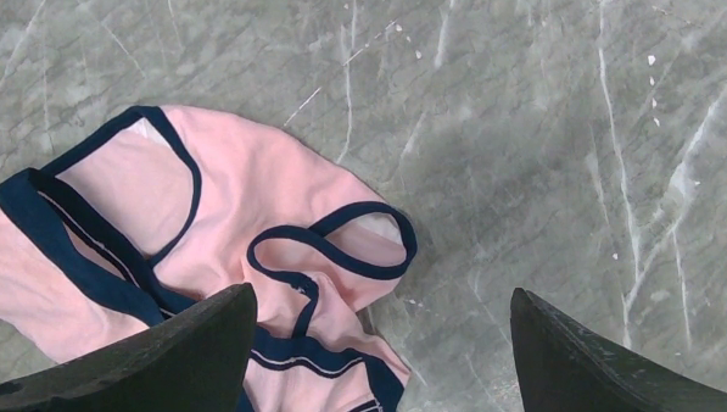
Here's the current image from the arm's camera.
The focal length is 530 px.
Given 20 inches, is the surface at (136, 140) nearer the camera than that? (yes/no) Yes.
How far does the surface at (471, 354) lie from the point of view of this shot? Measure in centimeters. 25.5 centimeters.
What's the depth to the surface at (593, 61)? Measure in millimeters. 248 millimeters.
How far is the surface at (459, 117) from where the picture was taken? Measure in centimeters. 25.6 centimeters.
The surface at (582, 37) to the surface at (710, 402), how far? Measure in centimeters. 21.9 centimeters.
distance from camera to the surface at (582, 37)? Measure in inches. 9.8 inches.
